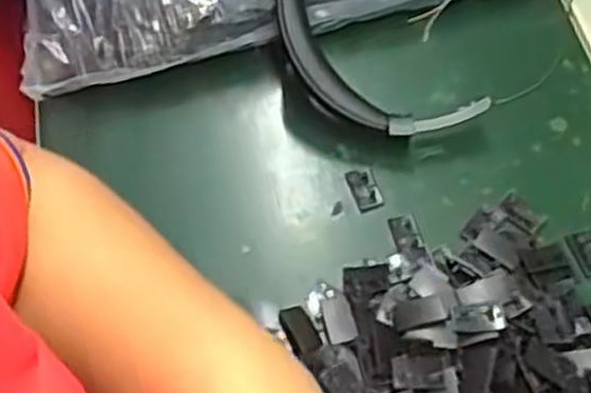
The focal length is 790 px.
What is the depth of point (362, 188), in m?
0.453
